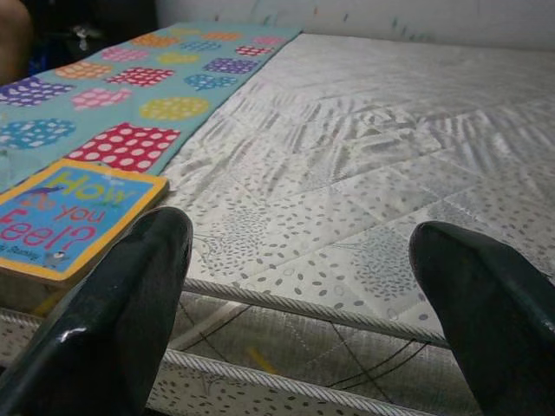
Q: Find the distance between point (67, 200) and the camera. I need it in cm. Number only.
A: 41.0
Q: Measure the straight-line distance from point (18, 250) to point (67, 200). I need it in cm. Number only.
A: 8.4
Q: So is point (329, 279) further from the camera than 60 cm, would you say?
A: No
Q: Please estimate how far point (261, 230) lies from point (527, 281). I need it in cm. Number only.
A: 33.7
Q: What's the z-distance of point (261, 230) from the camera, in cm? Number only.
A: 39.5
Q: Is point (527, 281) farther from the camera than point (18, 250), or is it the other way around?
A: point (18, 250)
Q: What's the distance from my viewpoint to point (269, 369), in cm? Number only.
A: 31.7
